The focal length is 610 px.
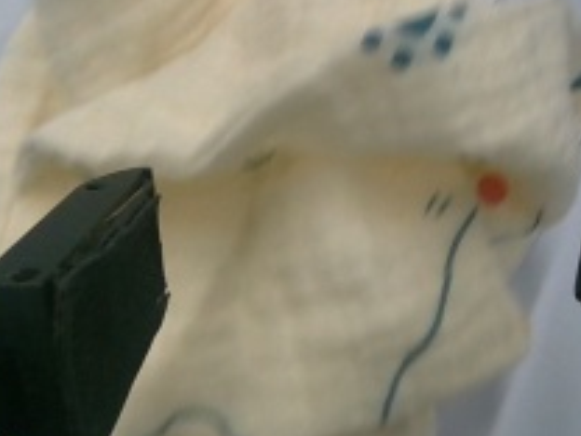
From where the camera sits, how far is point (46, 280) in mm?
69

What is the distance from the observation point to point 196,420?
11.6 centimetres

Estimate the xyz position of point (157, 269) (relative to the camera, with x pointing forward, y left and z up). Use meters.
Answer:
(0.099, 0.021, -0.008)

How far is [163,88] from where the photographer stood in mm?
117

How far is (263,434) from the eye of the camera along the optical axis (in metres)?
0.11

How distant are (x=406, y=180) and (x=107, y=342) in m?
0.06

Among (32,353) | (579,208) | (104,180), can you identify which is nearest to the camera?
(32,353)

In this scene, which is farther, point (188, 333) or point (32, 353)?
point (188, 333)

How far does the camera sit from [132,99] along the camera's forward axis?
0.378 ft

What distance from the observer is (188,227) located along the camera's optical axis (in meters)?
0.11

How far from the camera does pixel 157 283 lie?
9.9cm

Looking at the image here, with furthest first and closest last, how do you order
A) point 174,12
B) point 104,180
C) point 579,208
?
point 579,208, point 174,12, point 104,180

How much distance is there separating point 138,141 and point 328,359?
0.05m

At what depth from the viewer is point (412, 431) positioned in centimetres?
12.3

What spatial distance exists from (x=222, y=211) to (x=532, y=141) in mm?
56

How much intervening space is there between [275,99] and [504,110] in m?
0.04

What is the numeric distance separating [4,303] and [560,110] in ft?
0.29

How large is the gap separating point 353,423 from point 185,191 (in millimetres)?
53

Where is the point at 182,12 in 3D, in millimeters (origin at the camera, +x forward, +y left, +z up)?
(136, 23, 45)

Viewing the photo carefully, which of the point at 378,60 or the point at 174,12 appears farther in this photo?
the point at 174,12

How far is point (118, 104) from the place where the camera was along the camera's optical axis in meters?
0.12

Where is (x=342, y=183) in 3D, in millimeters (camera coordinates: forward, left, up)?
(117, -10, 7)

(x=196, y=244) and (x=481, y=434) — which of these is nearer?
(x=196, y=244)
